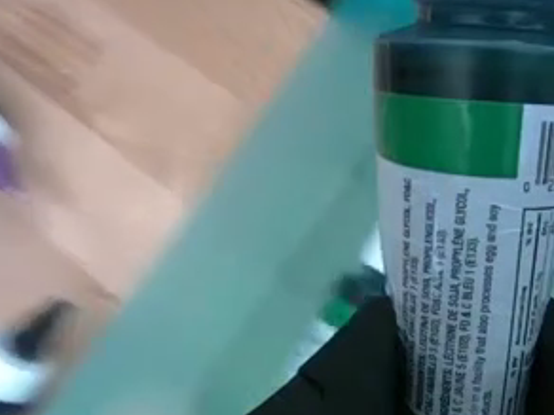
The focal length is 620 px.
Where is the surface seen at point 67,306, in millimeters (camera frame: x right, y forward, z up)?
(-83, 269, -40)

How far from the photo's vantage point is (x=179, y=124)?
268 mm

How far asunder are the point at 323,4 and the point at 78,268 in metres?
0.148

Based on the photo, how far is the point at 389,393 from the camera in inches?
3.05

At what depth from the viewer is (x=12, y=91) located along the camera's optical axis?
301 millimetres

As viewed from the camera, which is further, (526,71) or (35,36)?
(35,36)

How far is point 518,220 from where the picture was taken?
0.075 meters

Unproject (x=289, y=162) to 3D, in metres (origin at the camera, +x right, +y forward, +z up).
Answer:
(0.006, 0.248, 0.018)

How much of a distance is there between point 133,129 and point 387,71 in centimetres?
21.0

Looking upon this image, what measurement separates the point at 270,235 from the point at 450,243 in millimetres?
168

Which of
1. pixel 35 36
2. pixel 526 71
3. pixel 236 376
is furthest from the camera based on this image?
pixel 35 36

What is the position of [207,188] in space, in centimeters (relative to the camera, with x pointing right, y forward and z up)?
(-2.6, 25.8, 0.8)

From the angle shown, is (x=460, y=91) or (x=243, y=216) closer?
(x=460, y=91)

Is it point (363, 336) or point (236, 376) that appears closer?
point (363, 336)

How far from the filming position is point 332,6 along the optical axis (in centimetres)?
25.3

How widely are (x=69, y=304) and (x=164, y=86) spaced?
0.098 metres

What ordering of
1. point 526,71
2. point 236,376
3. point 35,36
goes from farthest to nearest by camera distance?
point 35,36
point 236,376
point 526,71

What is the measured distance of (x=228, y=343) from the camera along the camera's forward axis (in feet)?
0.797

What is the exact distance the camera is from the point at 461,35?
2.83 inches

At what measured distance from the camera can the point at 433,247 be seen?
80mm

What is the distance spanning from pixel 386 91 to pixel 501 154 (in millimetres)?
18

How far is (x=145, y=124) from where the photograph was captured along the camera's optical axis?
0.900ft

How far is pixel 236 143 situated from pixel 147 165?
40 millimetres
